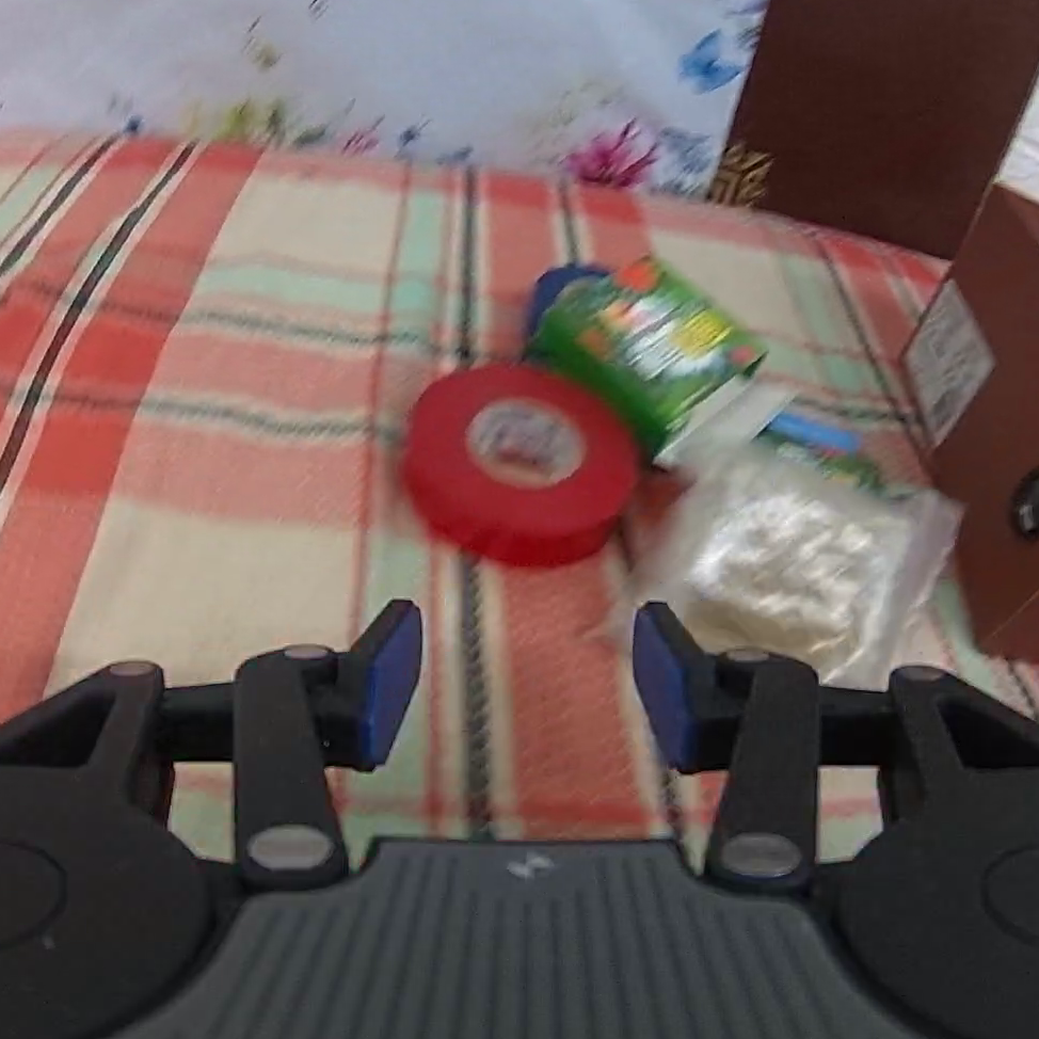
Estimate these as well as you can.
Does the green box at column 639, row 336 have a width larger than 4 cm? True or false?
True
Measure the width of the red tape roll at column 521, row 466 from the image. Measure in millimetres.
~67 mm
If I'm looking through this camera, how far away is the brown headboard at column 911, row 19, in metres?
~0.374 m
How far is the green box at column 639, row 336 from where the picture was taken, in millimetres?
~259 mm
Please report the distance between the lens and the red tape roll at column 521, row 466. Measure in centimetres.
~23.0 cm
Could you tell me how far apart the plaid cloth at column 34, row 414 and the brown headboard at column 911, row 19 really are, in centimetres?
~46.9 cm
